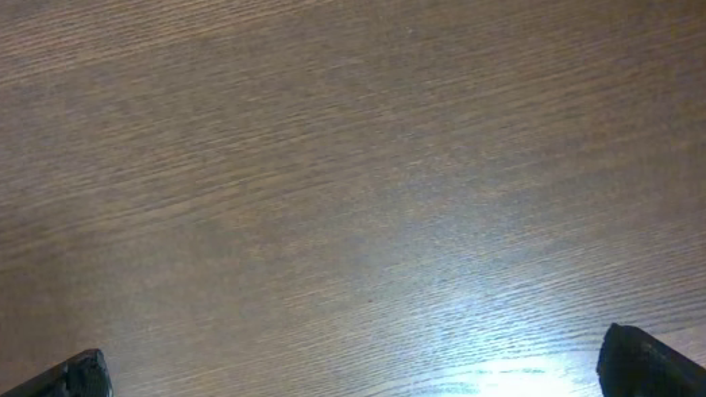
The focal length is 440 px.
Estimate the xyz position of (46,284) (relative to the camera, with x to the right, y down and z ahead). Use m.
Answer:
(-0.191, 0.053, 0.256)

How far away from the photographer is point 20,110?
0.243 meters

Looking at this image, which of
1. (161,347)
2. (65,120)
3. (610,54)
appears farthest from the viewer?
(610,54)

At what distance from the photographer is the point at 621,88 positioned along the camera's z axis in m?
0.298

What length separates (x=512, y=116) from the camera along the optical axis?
289mm

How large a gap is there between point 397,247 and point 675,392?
0.714ft

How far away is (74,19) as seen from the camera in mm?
243

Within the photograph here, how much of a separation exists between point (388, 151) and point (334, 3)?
0.094 m

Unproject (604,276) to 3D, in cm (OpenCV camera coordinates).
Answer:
(17.3, 5.4, 31.2)

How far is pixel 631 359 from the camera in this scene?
82 millimetres

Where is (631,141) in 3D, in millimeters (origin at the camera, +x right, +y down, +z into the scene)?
(183, -38, 303)

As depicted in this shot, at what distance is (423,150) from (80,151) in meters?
0.209

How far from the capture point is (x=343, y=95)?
0.271 metres

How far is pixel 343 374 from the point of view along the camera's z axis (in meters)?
0.292

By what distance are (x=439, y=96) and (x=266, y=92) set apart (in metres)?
0.107

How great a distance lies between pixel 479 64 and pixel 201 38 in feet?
0.558

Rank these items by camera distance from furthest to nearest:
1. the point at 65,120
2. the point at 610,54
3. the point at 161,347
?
the point at 610,54, the point at 161,347, the point at 65,120

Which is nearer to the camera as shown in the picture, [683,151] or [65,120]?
[65,120]

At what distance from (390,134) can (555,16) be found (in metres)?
0.126

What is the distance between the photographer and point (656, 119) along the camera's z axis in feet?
0.998

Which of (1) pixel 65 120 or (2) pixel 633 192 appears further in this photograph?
(2) pixel 633 192

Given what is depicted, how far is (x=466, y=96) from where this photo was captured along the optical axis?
0.283 meters
